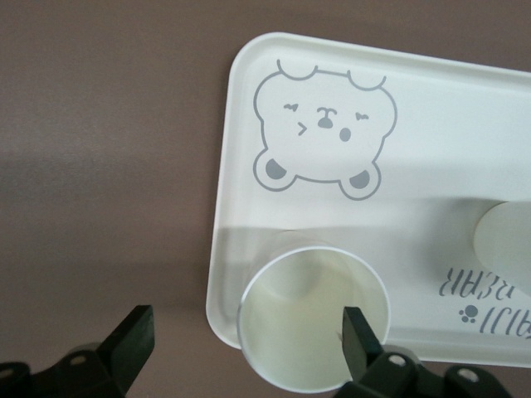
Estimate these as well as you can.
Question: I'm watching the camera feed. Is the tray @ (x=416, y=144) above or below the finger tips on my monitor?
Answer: above

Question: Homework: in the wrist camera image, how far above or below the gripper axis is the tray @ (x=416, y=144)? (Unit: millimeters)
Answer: 98mm up

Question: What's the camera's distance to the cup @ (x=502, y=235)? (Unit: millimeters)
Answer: 224mm

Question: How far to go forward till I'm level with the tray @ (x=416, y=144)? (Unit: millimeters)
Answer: 80mm

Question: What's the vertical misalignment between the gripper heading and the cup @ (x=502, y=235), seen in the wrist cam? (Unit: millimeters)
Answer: 33mm up

